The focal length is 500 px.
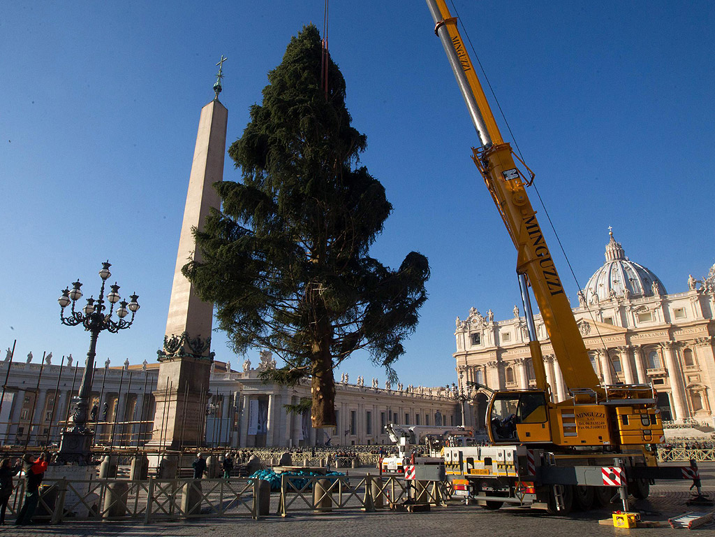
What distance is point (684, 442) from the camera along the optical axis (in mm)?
37625

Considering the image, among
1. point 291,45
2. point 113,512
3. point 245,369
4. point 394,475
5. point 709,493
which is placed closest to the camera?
point 113,512

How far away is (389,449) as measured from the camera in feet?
132

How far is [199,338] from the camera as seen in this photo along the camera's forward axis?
15.9 metres

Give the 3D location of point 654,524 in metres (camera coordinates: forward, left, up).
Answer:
(9.05, -5.39, -4.64)

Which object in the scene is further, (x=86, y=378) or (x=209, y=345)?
(x=209, y=345)

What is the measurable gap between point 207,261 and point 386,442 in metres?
59.9

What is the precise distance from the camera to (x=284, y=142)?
14.8m

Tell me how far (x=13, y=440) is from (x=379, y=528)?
38706mm

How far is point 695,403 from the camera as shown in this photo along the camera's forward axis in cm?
6481

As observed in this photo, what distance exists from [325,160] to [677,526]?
39.2ft

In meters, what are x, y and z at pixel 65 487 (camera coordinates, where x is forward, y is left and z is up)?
(9.08, 5.32, -3.98)

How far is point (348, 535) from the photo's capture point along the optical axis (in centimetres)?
785

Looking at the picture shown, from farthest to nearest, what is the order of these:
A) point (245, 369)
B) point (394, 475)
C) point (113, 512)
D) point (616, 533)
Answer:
point (245, 369) > point (394, 475) > point (113, 512) > point (616, 533)

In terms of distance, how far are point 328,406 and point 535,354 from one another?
552 centimetres

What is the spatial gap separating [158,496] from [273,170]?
864 cm

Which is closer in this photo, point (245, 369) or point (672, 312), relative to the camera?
point (245, 369)

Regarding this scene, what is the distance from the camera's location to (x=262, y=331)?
1451cm

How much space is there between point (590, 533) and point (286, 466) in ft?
33.2

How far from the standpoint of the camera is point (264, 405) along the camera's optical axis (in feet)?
177

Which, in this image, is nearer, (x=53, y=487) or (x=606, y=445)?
(x=53, y=487)

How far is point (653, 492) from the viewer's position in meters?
15.8

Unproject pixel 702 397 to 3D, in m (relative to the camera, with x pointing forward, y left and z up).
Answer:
(64.44, -44.52, -16.64)
